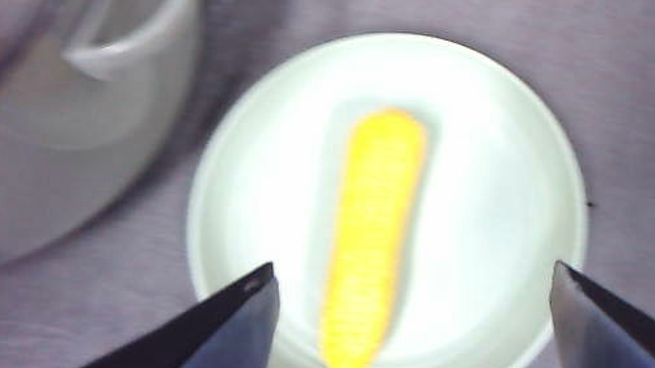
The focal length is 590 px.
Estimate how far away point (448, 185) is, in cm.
32.7
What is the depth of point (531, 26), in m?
0.353
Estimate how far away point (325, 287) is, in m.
0.286
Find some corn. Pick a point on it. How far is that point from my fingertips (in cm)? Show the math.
Where the fingertips would meet: pixel (416, 277), depth ≈ 13.4 cm
Corn: pixel (366, 239), depth ≈ 28.4 cm
Forward = object depth - fingertip depth = 28.4 - 13.4 = 15.0 cm
Right of the fingertips ≈ -2.4 cm
Down from the fingertips ≈ 1.1 cm
Straight-line distance = √(forward² + right² + down²) = √(15.0² + (-2.4)² + 1.1²) = 15.2 cm
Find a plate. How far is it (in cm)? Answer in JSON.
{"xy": [511, 178], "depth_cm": 32.6}
